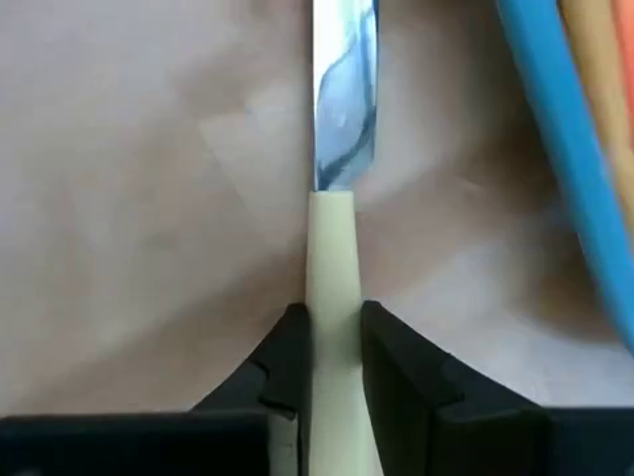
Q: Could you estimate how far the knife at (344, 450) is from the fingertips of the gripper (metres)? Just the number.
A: 0.036
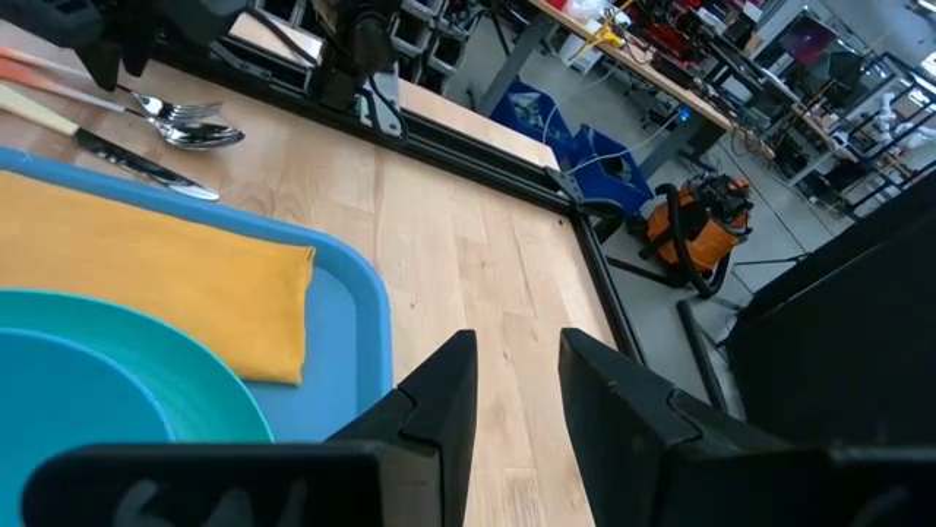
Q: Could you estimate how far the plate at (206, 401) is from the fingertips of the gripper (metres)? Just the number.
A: 0.239
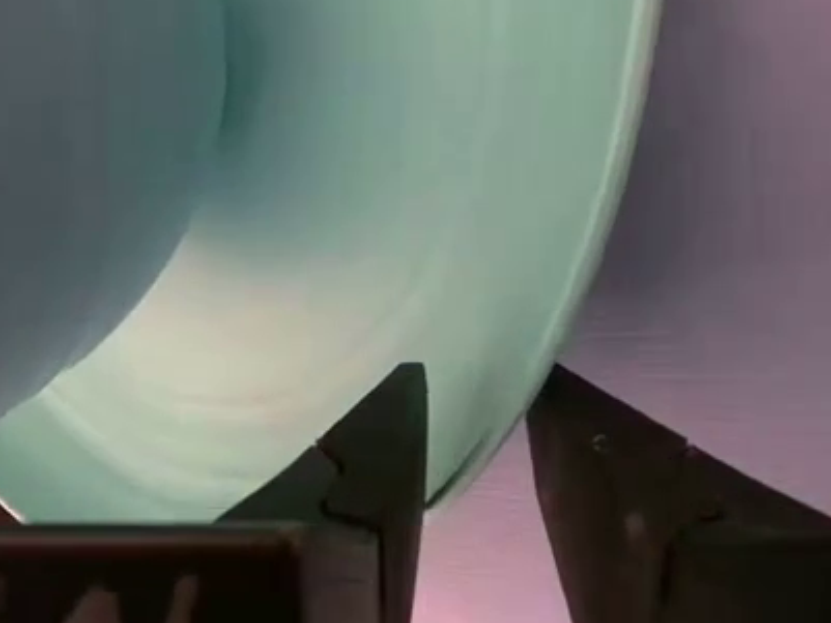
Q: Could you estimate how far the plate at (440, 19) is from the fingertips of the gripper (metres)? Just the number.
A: 0.062
